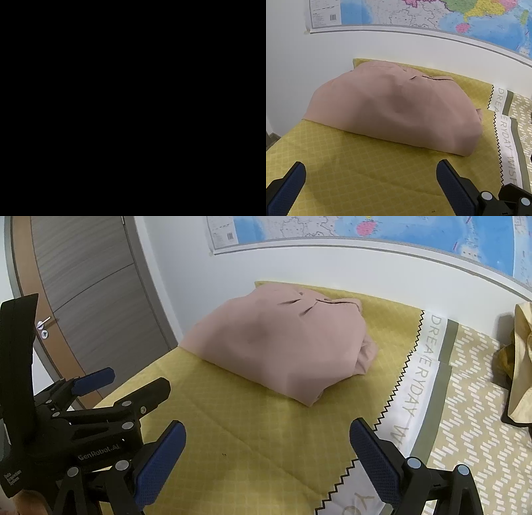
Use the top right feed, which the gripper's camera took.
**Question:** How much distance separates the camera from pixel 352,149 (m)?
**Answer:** ~0.240 meters.

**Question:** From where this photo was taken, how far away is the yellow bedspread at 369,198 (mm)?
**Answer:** ~175 millimeters.

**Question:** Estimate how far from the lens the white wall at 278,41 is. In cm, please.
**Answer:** ~54.1 centimeters.

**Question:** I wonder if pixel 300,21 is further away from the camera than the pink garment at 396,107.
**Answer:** Yes.

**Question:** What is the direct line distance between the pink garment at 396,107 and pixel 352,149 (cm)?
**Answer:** ~10.6 centimeters.

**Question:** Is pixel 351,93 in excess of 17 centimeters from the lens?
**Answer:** Yes.

